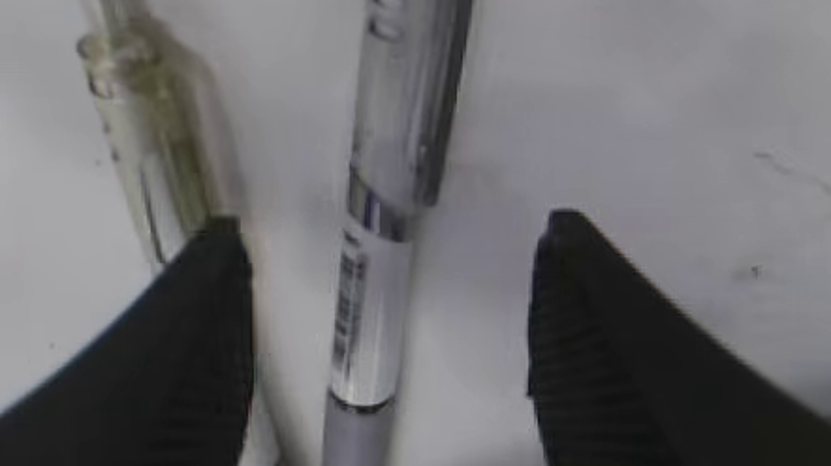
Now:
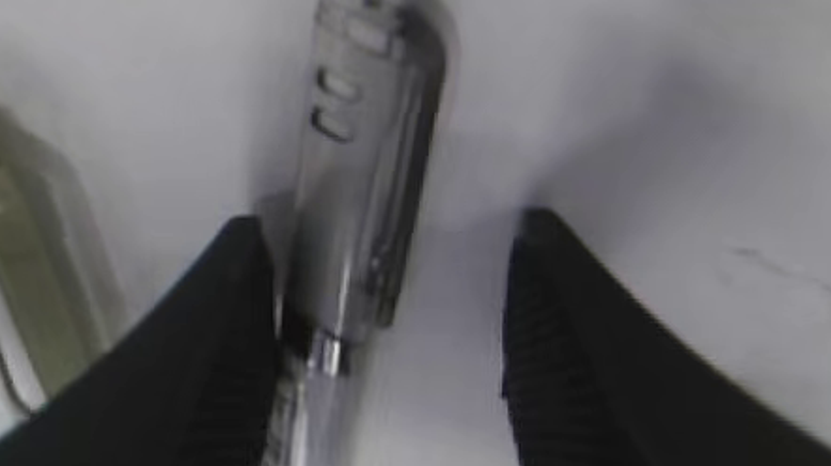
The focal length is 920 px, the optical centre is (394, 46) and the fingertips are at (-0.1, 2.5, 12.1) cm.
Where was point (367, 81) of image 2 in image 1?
out of view
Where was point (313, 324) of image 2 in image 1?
[374, 198]
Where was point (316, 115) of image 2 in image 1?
[373, 23]
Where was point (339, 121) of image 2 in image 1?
[391, 27]
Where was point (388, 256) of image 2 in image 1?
[432, 146]
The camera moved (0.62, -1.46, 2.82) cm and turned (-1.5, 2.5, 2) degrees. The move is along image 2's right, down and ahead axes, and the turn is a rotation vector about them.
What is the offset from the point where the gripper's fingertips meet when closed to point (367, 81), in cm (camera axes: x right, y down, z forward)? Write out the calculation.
Same point in image 1: out of view, so can't triangulate
Estimated depth ≈ 10.1 cm
Right of the camera = (x - centre x) * depth / focal length = (367 - 394) * 10.1 / 920 = -0.3 cm
Down from the camera = (y - centre y) * depth / focal length = (81 - 46) * 10.1 / 920 = 0.4 cm
From the fingertips = (right, down, depth) - fingertips = (-0.3, 0.4, 10.1) - (-0.1, 2.5, 12.1) = (-0.2, -2.1, -2.0) cm
Between the fingers? no
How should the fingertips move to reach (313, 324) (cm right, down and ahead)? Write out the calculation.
Same point in image 1: (374, 198)
Lens distortion: small
Without the rotation = (374, 198) rotated by (1.5, -2.5, -2) degrees = (339, 175)
Disparity in y = 175 - 324 = -149 px
Pixels from centre = 175 - 46 = 129 px
Depth = (focal length * move down - pixels from centre * move ahead) / disparity = (920 * (-1.46) - 129 * 2.82) / (-149) = (-1343.2 - 363.78) / (-149) = -1706.98 / (-149) = 11.5 cm
Right of the camera = (x - centre x) * depth / focal length = (313 - 394) * 11.5 / 920 = -1.0 cm
Down from the camera = (y - centre y) * depth / focal length = (324 - 46) * 11.5 / 920 = 3.5 cm
From the fingertips = (right, down, depth) - fingertips = (-1.0, 3.5, 11.5) - (-0.1, 2.5, 12.1) = (-0.9, 1.0, -0.6) cm
Between the fingers? yes
